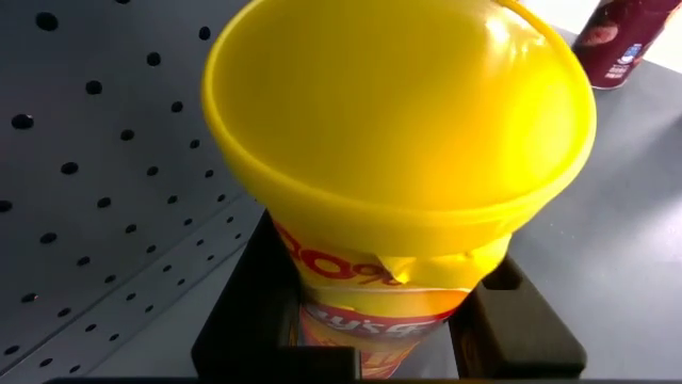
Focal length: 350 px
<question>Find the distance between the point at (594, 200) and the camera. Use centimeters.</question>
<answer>28.2 centimeters</answer>
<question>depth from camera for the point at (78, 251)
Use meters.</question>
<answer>0.178 meters</answer>
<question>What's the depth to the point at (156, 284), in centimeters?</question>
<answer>22.9 centimeters</answer>
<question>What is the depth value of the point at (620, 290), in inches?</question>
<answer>9.3 inches</answer>
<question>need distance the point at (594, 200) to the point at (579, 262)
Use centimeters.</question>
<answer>6.6 centimeters</answer>
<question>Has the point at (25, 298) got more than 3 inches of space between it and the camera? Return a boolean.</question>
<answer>true</answer>
